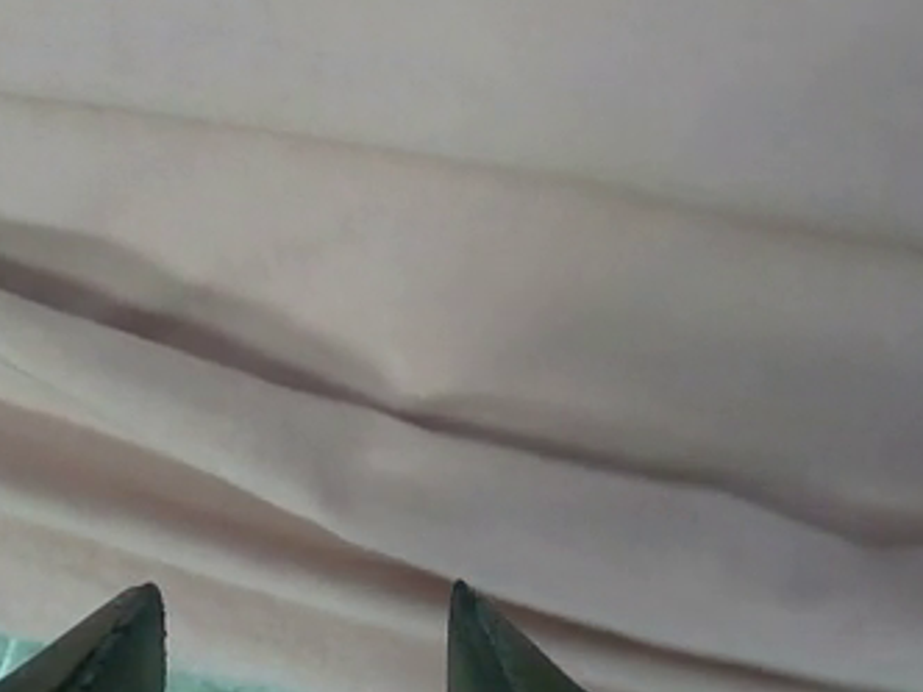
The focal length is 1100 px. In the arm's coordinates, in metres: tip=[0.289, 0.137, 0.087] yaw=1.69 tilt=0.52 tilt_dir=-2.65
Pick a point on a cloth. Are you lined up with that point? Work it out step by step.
Cloth: at (660, 234)
Where the gripper would land: (396, 431)
Gap right in the picture ≈ 0.047 m
Gap up in the picture ≈ 0.041 m
Picture right, in the arm's axes = (cos(yaw), sin(yaw)) = (cos(1.69), sin(1.69)) = (-0.119, 0.993)
Picture up, in the arm's axes = (-sin(yaw), cos(yaw)) = (-0.993, -0.119)
Move = gap right · picture right + gap up · picture up = 0.047 · (-0.119, 0.993) + 0.041 · (-0.993, -0.119) = (-0.046, 0.042) m
Target = tip + move = (0.289, 0.137) + (-0.046, 0.042) = (0.243, 0.179) m
Distance to move = √((-0.046)² + 0.042²) = 0.062 m
Lined up (within 0.02 m)? 0.062 ≥ 0.02, so no
